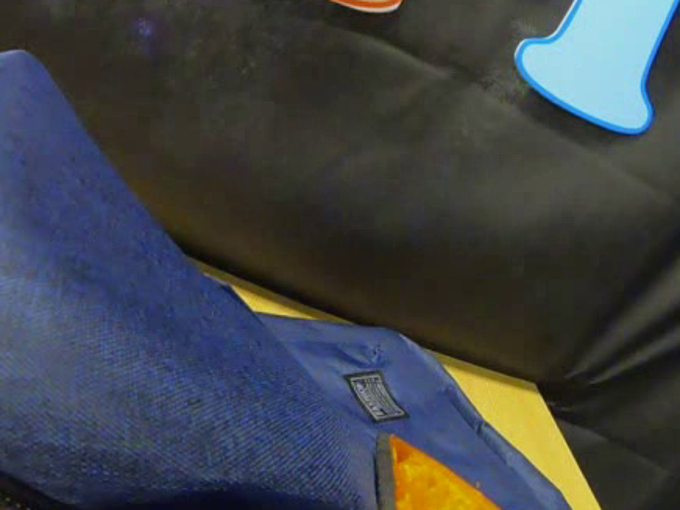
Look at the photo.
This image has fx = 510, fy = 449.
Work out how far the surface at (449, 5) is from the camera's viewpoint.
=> Approx. 38.1 centimetres.
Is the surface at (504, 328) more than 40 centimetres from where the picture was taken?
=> Yep.
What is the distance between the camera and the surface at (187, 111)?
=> Approx. 42.8 centimetres.
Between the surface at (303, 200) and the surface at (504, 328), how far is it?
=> Approx. 26.2 centimetres.
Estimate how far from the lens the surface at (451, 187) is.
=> Approx. 44.8 centimetres.
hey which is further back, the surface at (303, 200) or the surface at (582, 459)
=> The surface at (582, 459).
